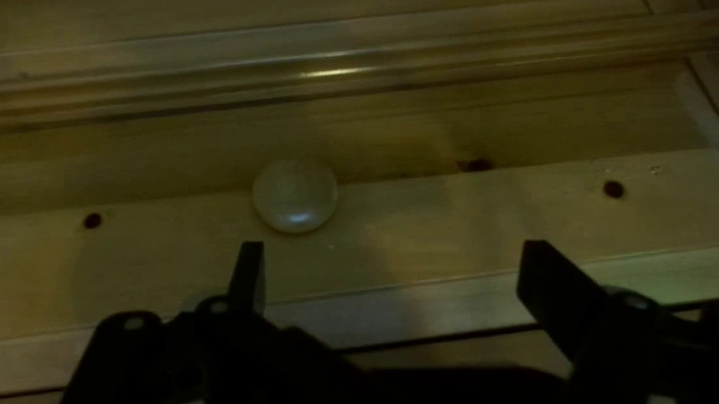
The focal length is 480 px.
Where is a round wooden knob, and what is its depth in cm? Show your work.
Pixel: (295, 184)
Endpoints: (253, 196), (337, 196)
Size in the image = 337 − 253 = 84 px
Physical size ≈ 4.3 cm
Depth = focal length × physical size / size in the image = 480 × 4.3 / 84 = 24.6 cm
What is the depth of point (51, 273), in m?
0.24
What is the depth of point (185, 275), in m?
0.24
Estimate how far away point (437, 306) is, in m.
0.23
